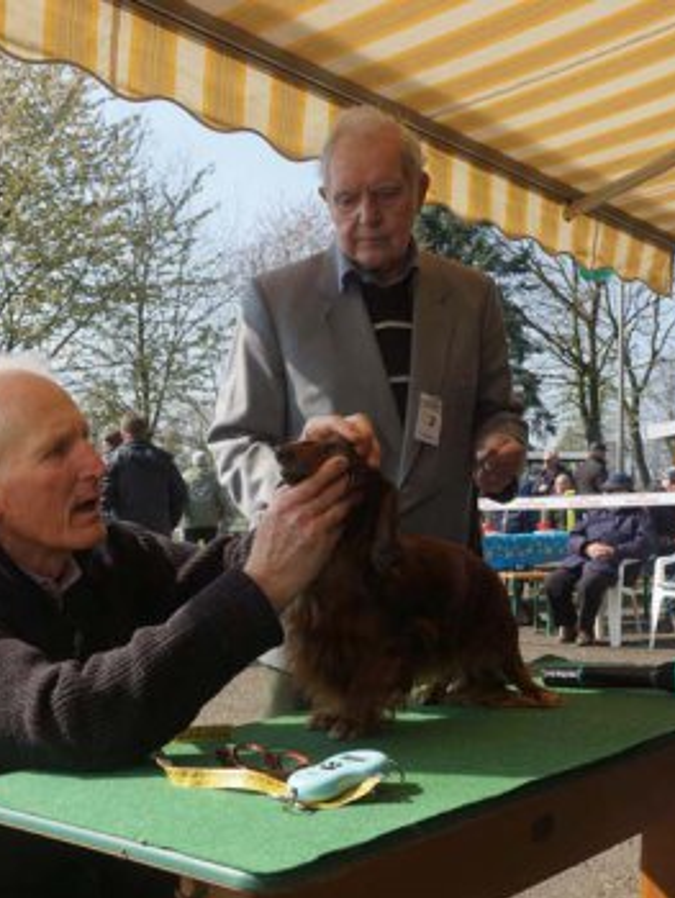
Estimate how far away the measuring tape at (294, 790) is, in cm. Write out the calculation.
Endpoints: (165, 778), (388, 770)
Actual span ≈ 31.2 cm
Span in pixels = √((388 − 165)² + (778 − 770)²) = 223 px
Focal length ≈ 1130 px
Distance = focal length × actual span / span in pixels = 1130 × 31.2 / 223 = 158.1 cm
